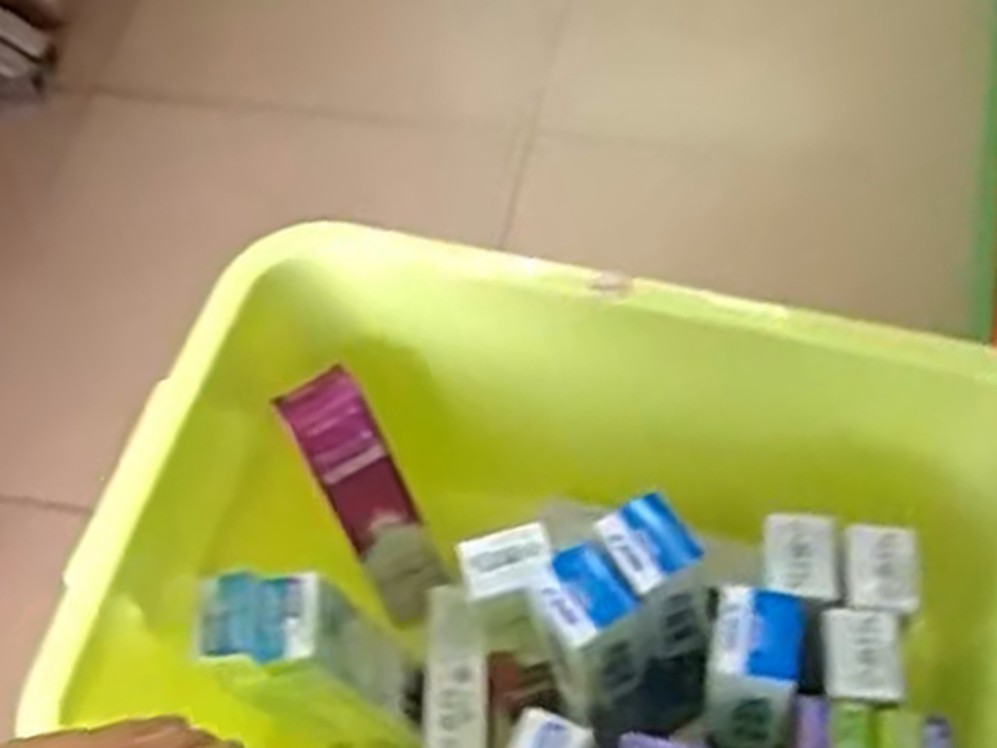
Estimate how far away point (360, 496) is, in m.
0.94
